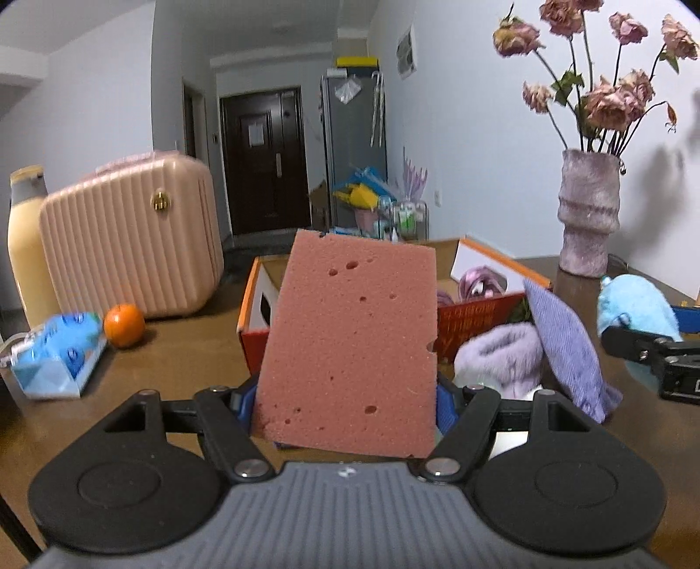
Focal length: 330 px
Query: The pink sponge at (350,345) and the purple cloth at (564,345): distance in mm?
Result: approximately 197 mm
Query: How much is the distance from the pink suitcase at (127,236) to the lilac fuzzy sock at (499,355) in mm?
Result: approximately 474 mm
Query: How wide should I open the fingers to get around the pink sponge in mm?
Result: approximately 66 mm
